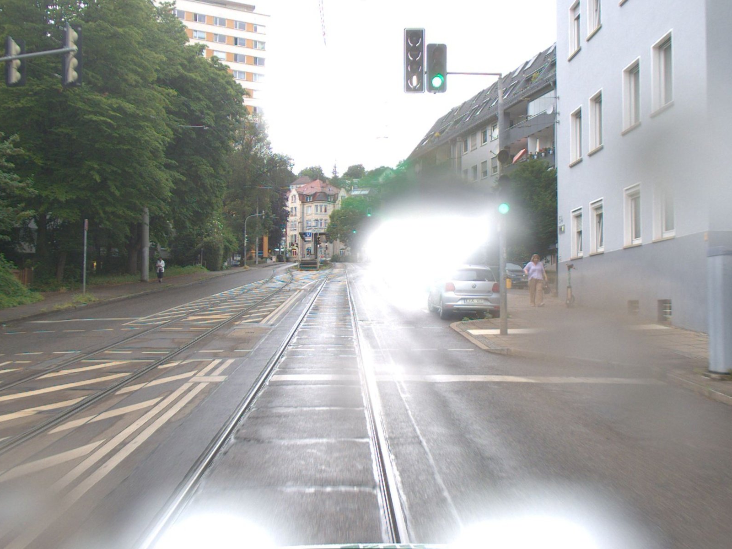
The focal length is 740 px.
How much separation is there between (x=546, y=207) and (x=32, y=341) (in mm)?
33269

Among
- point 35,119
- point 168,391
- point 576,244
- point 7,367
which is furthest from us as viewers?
point 35,119

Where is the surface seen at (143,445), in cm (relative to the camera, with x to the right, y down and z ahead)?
(-206, 150, 681)

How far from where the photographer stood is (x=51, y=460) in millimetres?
6516

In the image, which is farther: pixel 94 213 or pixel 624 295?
pixel 94 213

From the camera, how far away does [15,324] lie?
20.9 m

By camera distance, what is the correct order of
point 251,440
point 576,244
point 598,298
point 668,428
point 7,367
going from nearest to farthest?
point 251,440, point 668,428, point 7,367, point 598,298, point 576,244

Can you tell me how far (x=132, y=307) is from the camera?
28.3m

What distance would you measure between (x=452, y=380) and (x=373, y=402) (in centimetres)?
193

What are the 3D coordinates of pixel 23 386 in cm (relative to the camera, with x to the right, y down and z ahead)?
(-483, 150, 1038)

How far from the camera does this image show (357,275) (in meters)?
70.8

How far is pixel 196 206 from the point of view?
5807cm

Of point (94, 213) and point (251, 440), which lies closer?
point (251, 440)

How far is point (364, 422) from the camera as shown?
7.75 meters

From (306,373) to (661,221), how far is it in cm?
1053

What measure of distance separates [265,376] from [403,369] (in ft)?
7.36

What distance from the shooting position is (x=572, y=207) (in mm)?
23879

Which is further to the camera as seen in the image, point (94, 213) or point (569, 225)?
point (94, 213)

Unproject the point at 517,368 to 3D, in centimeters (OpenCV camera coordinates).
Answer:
(242, 143, 1185)

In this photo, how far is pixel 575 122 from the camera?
24.0m

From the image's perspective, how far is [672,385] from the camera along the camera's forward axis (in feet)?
34.0

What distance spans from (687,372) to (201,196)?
42842 millimetres

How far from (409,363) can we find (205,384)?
139 inches
